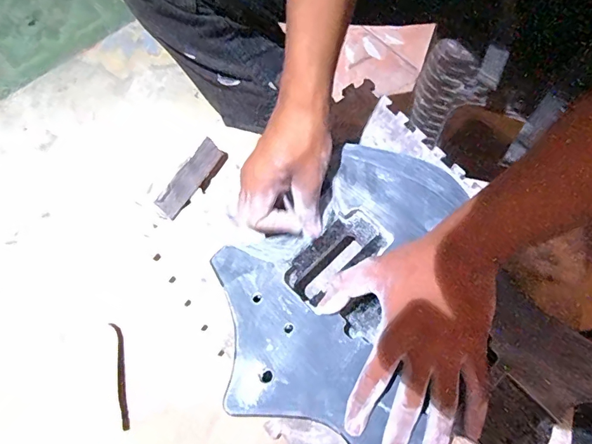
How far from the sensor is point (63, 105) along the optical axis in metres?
1.08

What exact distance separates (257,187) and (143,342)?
188 millimetres

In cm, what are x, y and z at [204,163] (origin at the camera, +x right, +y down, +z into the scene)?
(-9.4, -6.2, 46.3)

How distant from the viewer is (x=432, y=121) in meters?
0.56

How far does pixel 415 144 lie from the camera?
0.46m

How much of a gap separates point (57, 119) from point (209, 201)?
78.7 centimetres

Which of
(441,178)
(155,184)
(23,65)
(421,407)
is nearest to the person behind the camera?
(421,407)

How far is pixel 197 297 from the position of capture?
43.6 centimetres

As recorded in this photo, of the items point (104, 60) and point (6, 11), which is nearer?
point (104, 60)

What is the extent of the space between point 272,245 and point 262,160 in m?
0.09

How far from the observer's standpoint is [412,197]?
393mm

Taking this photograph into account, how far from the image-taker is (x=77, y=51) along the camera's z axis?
1140mm

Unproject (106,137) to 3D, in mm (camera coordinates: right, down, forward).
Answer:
(-433, -197, 1048)

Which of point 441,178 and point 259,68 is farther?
point 259,68

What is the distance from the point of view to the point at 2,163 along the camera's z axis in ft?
3.34

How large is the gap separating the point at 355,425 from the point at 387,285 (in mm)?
108

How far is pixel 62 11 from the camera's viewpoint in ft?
4.01

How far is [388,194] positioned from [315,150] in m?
0.08

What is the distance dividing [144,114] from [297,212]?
79.7cm

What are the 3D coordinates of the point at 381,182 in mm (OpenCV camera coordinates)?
(83, -38, 402)

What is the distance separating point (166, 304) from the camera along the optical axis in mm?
439

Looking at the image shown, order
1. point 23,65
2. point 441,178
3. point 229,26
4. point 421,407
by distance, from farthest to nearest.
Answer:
point 23,65
point 229,26
point 441,178
point 421,407
